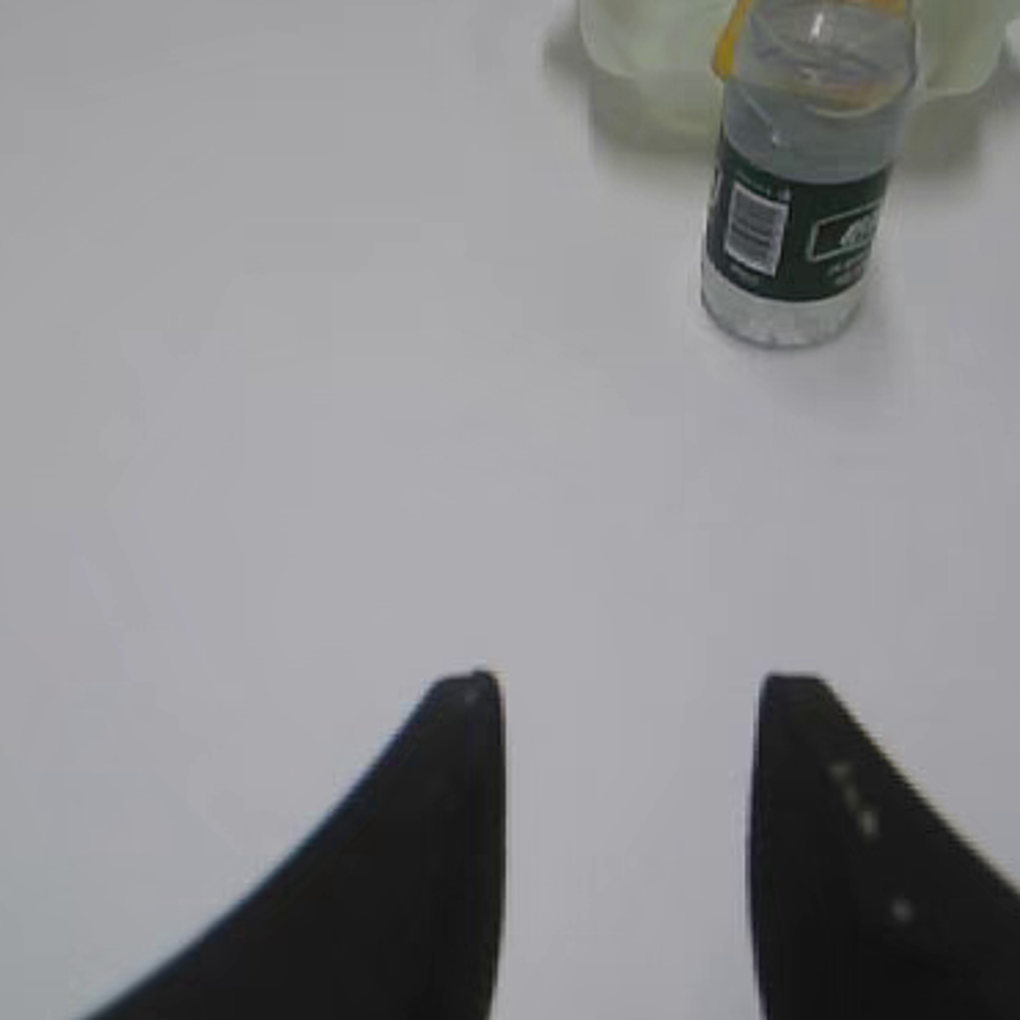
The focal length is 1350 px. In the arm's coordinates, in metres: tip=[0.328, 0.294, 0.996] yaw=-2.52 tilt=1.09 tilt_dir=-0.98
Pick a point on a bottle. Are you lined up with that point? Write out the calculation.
Bottle: pixel (815, 105)
Spot straight below the gripper: below the picture
Gap right in the picture ~ 0.069 m
Gap up in the picture ~ 0.284 m
Picture right, in the arm's axes = (cos(yaw), sin(yaw)) = (cos(-2.52), sin(-2.52)) = (-0.813, -0.582)
Picture up, in the arm's axes = (-sin(yaw), cos(yaw)) = (0.582, -0.813)
Move = gap right * picture right + gap up * picture up = 0.069 * (-0.813, -0.582) + 0.284 * (0.582, -0.813) = (0.109, -0.271) m
New position = tip + move = (0.328, 0.294) + (0.109, -0.271) = (0.437, 0.023) m
Distance to move = sqrt(0.109**2 + (-0.271)**2) = 0.292 m
Lined up (within 0.02 m)? 0.292 >= 0.02, so no
